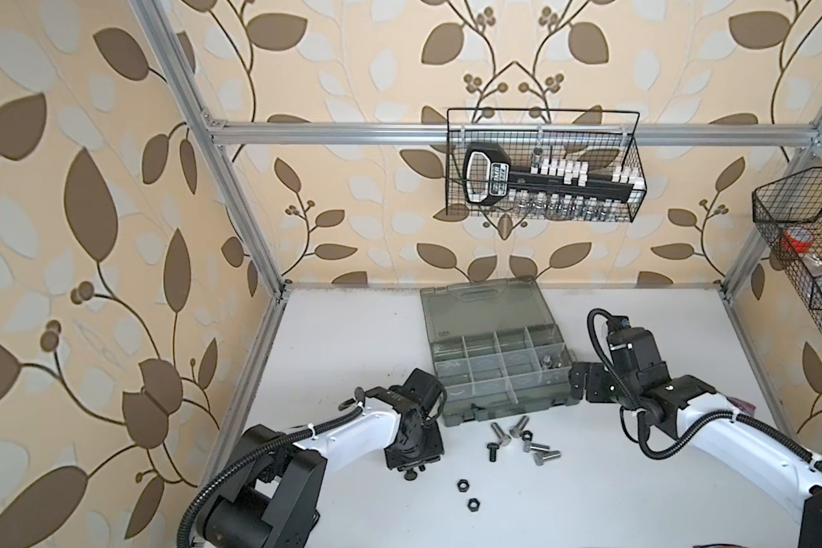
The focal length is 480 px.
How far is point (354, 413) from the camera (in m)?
0.588
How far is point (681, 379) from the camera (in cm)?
64.3
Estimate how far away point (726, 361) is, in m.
1.081
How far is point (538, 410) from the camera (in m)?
0.999
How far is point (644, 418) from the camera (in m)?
0.627
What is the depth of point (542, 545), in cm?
83.2
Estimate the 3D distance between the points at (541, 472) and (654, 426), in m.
0.340
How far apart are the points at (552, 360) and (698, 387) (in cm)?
45.0
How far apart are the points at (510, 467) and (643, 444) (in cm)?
38.3
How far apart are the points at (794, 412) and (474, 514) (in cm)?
73.8
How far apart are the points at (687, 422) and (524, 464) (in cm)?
40.2
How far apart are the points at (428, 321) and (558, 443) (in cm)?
41.5
